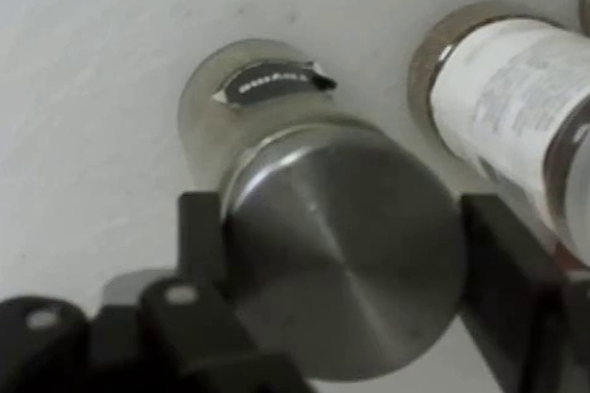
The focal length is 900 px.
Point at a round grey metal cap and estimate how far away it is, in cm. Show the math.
Position in the image: (345, 233)
Opposite edges: (333, 124), (359, 379)
Apparent size = sqrt((359 - 333)^2 + (379 - 124)^2) = 256 px
True size: about 4.5 cm
Depth = focal length * true size / apparent size = 900 * 4.5 / 256 = 15.8 cm
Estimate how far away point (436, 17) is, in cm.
25.1
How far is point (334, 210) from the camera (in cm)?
15.6
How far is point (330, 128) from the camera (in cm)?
16.4
